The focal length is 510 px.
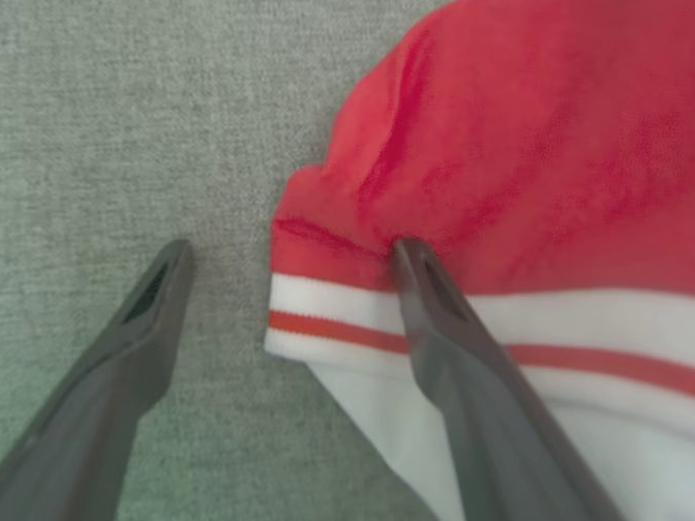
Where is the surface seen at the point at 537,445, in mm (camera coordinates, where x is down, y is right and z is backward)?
(24, 24, -69)

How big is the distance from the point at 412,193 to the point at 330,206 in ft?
0.058

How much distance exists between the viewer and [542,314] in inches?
4.10

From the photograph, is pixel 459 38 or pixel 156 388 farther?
pixel 459 38

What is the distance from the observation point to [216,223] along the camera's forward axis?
0.105 m

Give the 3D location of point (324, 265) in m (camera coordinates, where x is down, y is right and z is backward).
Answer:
(0.001, -0.005, -0.106)

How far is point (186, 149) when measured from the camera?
10.6 cm

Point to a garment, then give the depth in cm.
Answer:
(607,155), 11.2 cm

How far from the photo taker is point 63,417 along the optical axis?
0.208ft

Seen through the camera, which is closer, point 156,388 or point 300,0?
point 156,388

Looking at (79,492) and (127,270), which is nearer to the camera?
(79,492)

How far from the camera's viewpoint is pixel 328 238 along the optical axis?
0.106m

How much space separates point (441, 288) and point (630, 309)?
0.035 m

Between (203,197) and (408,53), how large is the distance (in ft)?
0.174

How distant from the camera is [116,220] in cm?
10.0

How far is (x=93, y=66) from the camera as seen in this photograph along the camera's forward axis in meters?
0.104

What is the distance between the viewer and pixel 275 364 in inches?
4.08

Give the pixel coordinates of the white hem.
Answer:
(661, 331)

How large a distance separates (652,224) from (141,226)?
0.341 feet
